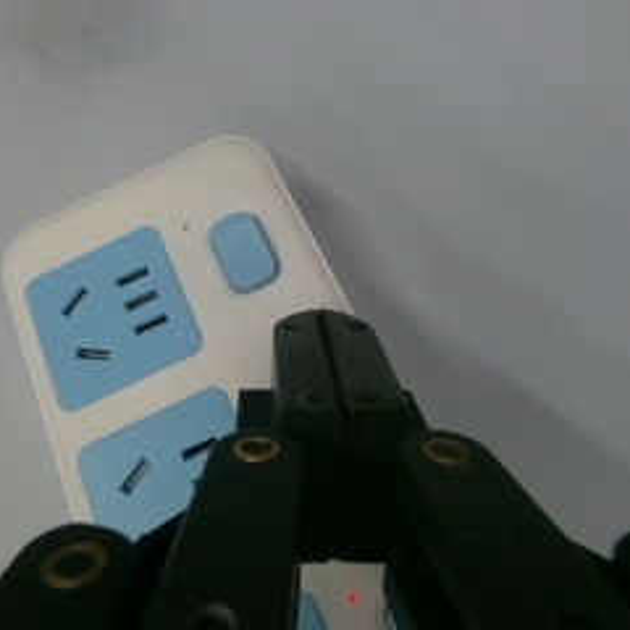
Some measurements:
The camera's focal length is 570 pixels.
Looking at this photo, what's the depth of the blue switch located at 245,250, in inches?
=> About 4.9 in
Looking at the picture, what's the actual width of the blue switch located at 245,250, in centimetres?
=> About 1.2 cm
